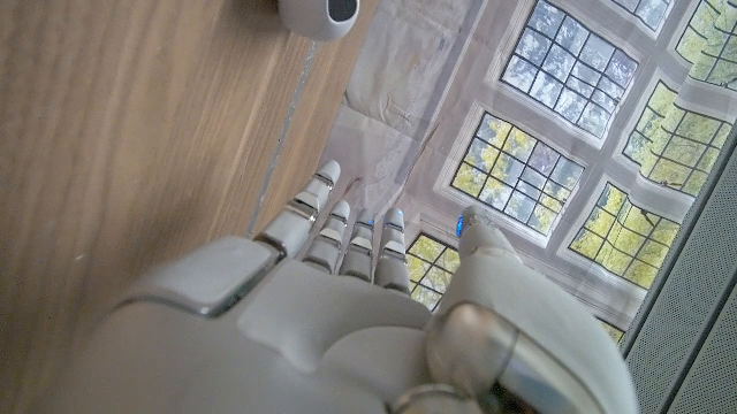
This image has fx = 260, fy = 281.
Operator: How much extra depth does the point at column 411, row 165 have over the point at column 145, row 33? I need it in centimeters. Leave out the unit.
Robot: 45.0
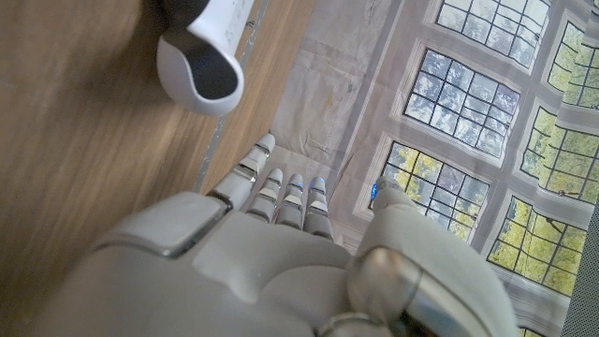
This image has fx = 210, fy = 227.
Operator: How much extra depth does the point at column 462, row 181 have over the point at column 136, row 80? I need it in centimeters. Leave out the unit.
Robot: 38.8
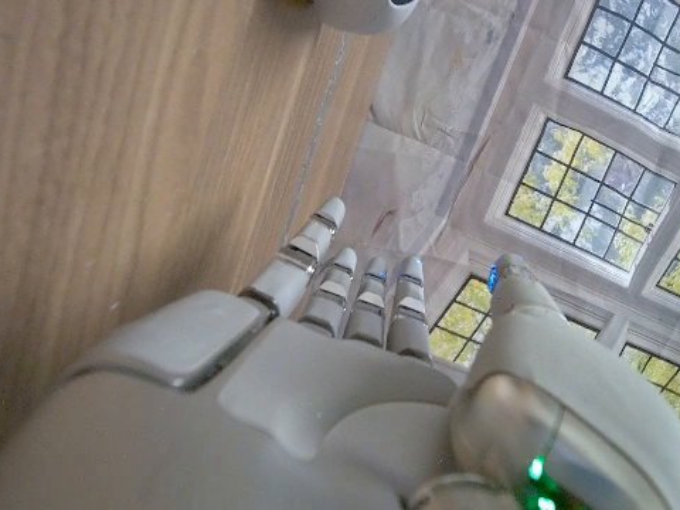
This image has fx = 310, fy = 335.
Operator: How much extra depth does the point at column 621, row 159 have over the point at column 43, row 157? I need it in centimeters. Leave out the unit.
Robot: 39.0
